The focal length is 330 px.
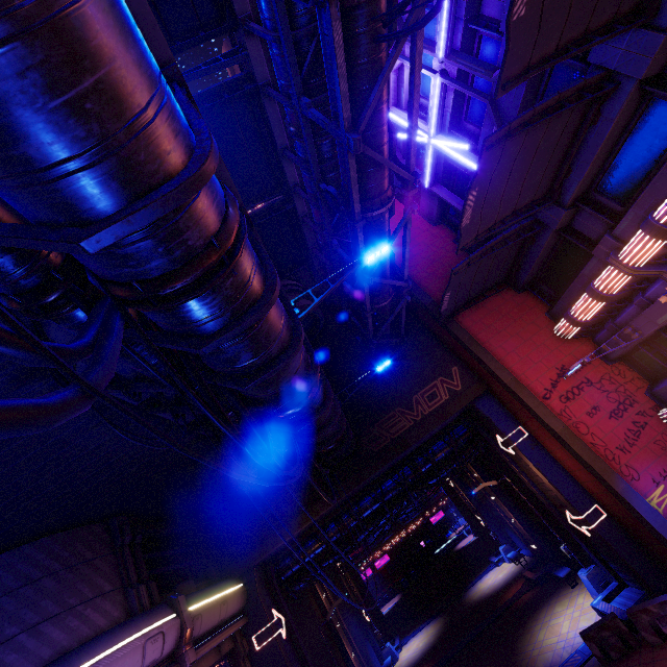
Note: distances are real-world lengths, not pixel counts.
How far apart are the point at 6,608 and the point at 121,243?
1101 cm

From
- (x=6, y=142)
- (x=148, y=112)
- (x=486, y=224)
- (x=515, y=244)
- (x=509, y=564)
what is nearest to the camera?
(x=6, y=142)

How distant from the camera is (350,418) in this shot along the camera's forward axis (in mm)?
16594

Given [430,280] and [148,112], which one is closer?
[148,112]

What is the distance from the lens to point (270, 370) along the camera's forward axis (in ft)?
18.9

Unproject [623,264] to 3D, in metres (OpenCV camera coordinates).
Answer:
(9.23, -2.20, 10.61)

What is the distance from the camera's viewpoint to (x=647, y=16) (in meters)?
7.46

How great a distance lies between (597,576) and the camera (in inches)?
579

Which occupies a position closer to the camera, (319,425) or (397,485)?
(319,425)

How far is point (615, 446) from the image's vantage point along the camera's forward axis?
12547mm

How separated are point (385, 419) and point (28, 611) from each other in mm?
13128

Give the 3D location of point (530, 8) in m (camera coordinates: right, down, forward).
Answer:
(3.63, -5.97, 6.14)

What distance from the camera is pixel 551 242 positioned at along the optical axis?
1345cm

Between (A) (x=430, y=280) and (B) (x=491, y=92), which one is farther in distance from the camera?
(A) (x=430, y=280)

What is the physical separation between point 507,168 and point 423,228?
958 cm

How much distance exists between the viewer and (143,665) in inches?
327

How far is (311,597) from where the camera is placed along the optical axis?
2019 cm

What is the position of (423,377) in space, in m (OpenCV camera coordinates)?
(4.59, 2.25, 16.97)

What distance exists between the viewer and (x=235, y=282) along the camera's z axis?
4191 millimetres

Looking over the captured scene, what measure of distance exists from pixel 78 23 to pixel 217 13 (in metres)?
9.18

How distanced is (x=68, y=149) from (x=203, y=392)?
3.09 metres

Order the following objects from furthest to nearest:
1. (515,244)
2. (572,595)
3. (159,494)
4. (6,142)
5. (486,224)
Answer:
1. (572,595)
2. (515,244)
3. (159,494)
4. (486,224)
5. (6,142)

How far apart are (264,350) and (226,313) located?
128cm
